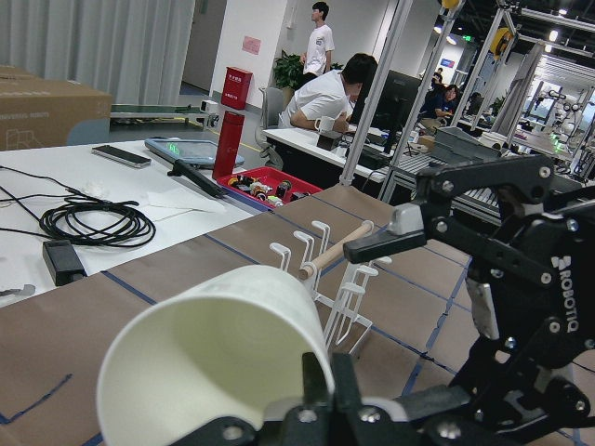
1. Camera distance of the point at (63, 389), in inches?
approx. 18.4 inches
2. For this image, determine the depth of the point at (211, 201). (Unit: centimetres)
approx. 121.8 centimetres
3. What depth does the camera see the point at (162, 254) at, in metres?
approx. 0.766 metres
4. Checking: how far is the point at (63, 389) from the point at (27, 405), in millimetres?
approx. 37 millimetres
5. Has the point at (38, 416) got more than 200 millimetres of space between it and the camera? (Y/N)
Y
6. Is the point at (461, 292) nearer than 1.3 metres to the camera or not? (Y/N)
Y
